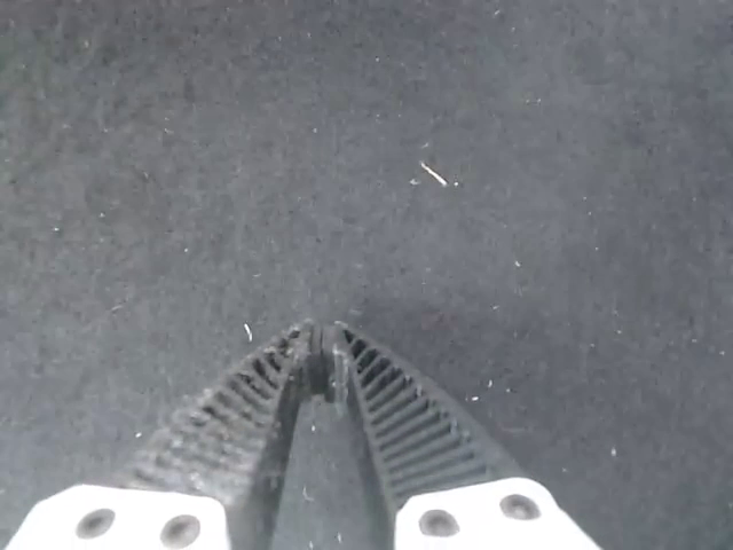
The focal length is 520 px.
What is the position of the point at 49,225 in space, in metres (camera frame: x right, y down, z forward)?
(-0.084, -0.011, 0.142)

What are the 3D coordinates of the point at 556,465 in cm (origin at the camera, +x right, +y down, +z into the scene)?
(5.0, 5.0, 13.2)

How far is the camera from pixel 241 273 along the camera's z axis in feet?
0.455

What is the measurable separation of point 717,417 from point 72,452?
16.5 cm

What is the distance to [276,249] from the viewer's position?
0.139 m

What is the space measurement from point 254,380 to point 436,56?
10.0 cm

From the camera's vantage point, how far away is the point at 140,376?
0.448 ft

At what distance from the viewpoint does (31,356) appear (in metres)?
0.137

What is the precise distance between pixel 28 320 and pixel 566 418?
0.143 meters

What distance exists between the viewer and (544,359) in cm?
13.5

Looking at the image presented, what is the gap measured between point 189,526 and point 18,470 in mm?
90

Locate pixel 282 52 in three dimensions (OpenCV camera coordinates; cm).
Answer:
(-2.2, -6.0, 14.6)

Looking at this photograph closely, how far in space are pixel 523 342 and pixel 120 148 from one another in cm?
12.1

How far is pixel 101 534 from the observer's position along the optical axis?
0.072 m

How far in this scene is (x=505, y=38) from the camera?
0.475 feet

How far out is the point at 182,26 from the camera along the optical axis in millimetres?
148

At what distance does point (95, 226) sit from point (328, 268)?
2.52 inches

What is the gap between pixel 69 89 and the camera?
14.6 cm
